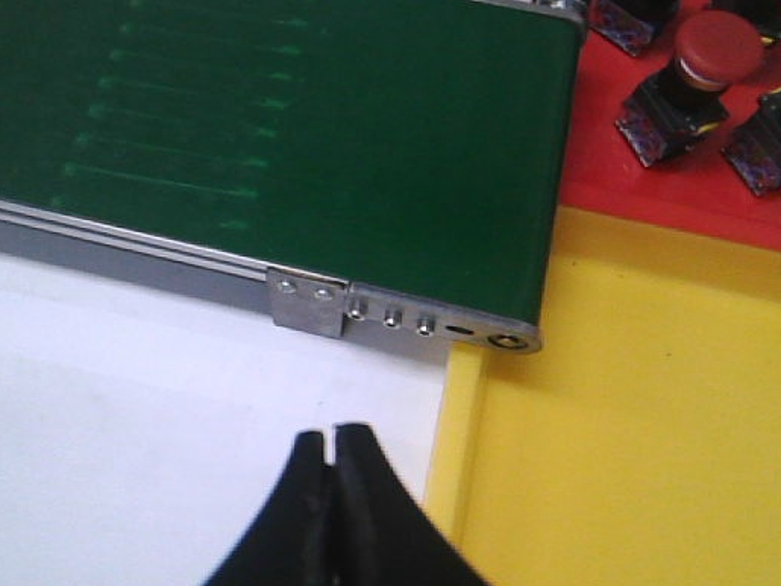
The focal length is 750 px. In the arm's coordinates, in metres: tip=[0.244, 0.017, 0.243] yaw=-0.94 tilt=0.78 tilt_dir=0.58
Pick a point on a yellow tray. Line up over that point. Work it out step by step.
Yellow tray: pixel (624, 474)
Going straight down, the gripper lands at: (322, 573)
Error right in the picture ≈ 0.137 m
Error up in the picture ≈ 0.040 m
Picture right, in the arm's axes = (cos(yaw), sin(yaw)) = (cos(-0.94), sin(-0.94)) = (0.590, -0.808)
Picture up, in the arm's axes = (-sin(yaw), cos(yaw)) = (0.808, 0.590)
Move = error right × picture right + error up × picture up = 0.137 × (0.590, -0.808) + 0.040 × (0.808, 0.590) = (0.113, -0.087) m
Target = tip + move = (0.244, 0.017) + (0.113, -0.087) = (0.357, -0.070) m
Length of the move = √(0.113² + (-0.087)²) = 0.143 m
Lined up to begin with (within 0.02 m)? 0.143 ≥ 0.02, so no
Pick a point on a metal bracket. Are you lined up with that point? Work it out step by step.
Metal bracket: pixel (307, 301)
Going straight down, the gripper lands at: (322, 573)
Error right in the picture ≈ -0.006 m
Error up in the picture ≈ 0.104 m
Picture right, in the arm's axes = (cos(yaw), sin(yaw)) = (cos(-0.94), sin(-0.94)) = (0.590, -0.808)
Picture up, in the arm's axes = (-sin(yaw), cos(yaw)) = (0.808, 0.590)
Move = error right × picture right + error up × picture up = -0.006 × (0.590, -0.808) + 0.104 × (0.808, 0.590) = (0.080, 0.066) m
Target = tip + move = (0.244, 0.017) + (0.080, 0.066) = (0.324, 0.083) m
Length of the move = √(0.080² + 0.066²) = 0.104 m
Lined up (within 0.02 m)? 0.104 ≥ 0.02, so no
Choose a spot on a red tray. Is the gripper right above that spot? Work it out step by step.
Red tray: pixel (690, 193)
Going straight down, the gripper lands at: (322, 573)
Error right in the picture ≈ 0.194 m
Error up in the picture ≈ 0.180 m
Picture right, in the arm's axes = (cos(yaw), sin(yaw)) = (cos(-0.94), sin(-0.94)) = (0.590, -0.808)
Picture up, in the arm's axes = (-sin(yaw), cos(yaw)) = (0.808, 0.590)
Move = error right × picture right + error up × picture up = 0.194 × (0.590, -0.808) + 0.180 × (0.808, 0.590) = (0.260, -0.051) m
Target = tip + move = (0.244, 0.017) + (0.260, -0.051) = (0.504, -0.034) m
Length of the move = √(0.260² + (-0.051)²) = 0.265 m
Lined up (within 0.02 m)? 0.265 ≥ 0.02, so no
